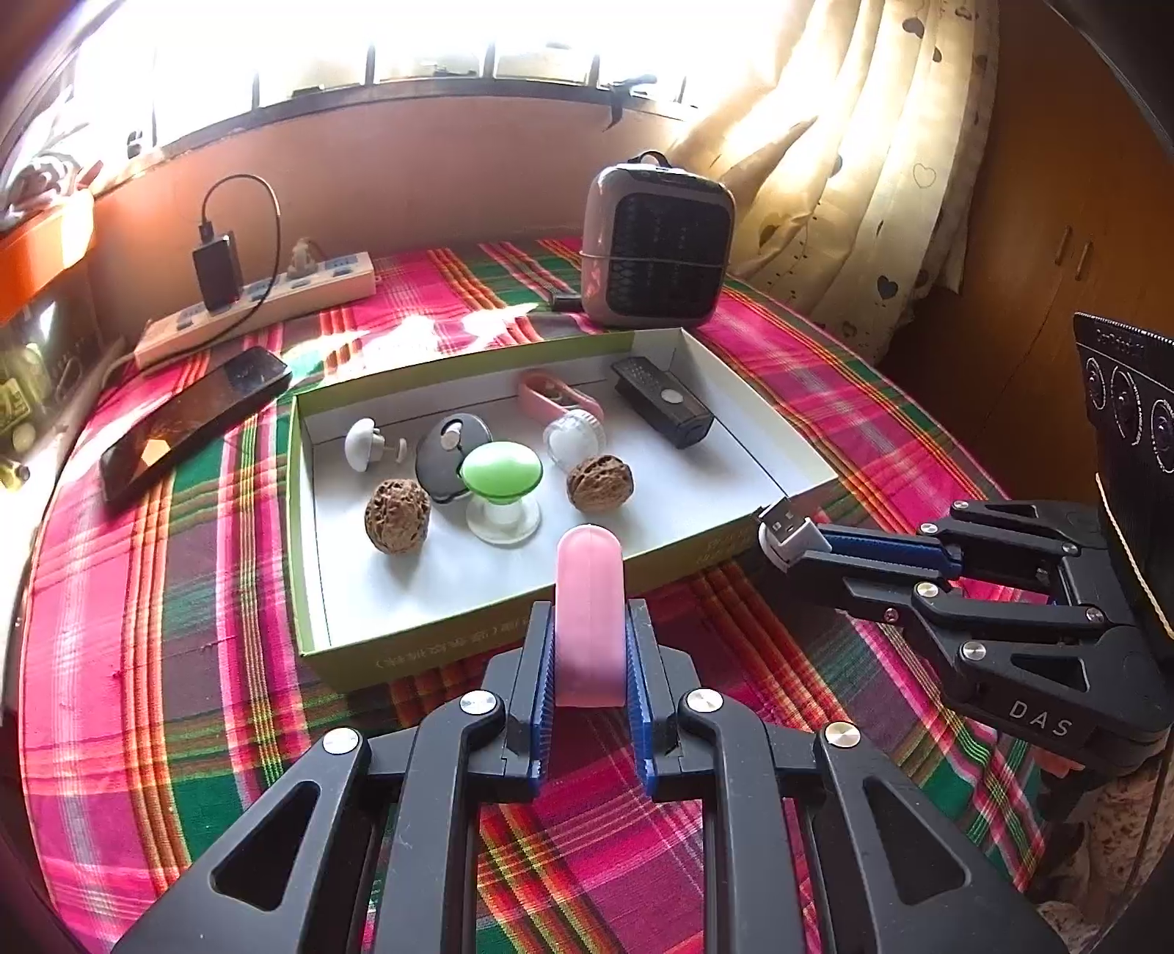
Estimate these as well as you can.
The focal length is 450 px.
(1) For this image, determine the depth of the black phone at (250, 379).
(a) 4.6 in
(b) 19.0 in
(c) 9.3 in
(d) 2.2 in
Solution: (c) 9.3 in
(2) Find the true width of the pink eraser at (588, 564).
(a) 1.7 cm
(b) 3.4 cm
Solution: (a) 1.7 cm
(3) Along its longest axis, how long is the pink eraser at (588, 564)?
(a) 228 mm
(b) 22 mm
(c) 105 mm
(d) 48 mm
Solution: (d) 48 mm
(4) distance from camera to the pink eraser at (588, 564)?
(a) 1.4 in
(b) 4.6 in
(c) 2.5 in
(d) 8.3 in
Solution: (b) 4.6 in
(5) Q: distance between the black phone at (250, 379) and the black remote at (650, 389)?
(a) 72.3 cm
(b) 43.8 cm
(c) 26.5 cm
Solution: (c) 26.5 cm
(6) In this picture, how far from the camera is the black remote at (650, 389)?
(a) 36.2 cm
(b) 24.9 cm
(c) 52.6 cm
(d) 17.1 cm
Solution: (b) 24.9 cm
